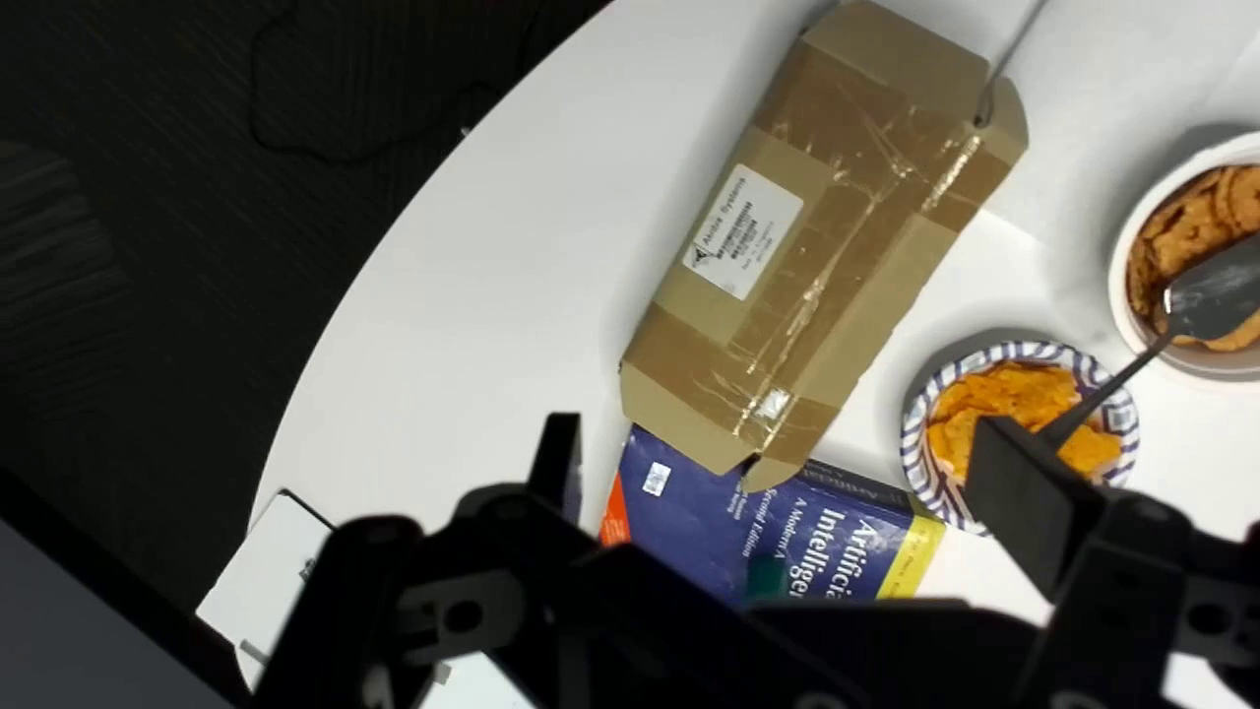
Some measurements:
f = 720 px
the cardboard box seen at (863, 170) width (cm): 15
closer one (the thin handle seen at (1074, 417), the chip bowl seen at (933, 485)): thin handle
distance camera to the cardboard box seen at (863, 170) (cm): 44
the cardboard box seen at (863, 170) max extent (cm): 31
